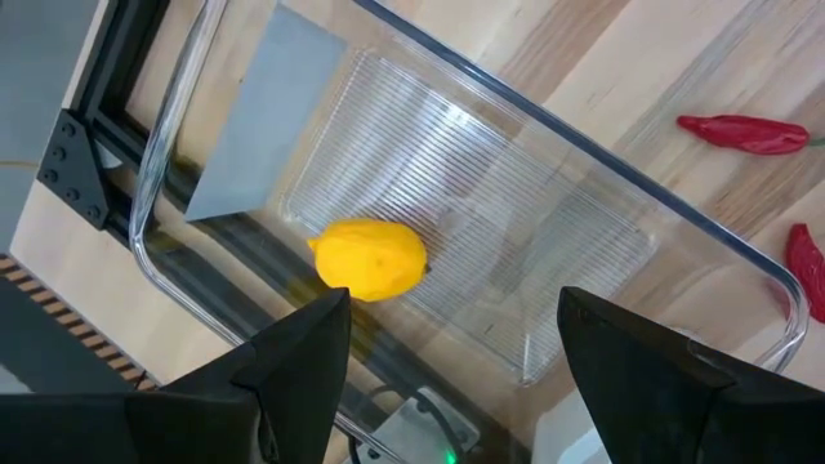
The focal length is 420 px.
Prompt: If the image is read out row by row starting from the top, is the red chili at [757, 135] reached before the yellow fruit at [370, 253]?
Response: yes

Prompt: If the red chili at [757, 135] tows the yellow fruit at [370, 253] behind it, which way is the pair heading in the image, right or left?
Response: right

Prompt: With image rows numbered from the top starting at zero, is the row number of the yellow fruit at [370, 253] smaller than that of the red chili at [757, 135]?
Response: no

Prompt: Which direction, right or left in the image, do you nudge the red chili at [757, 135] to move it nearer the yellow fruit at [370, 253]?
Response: left

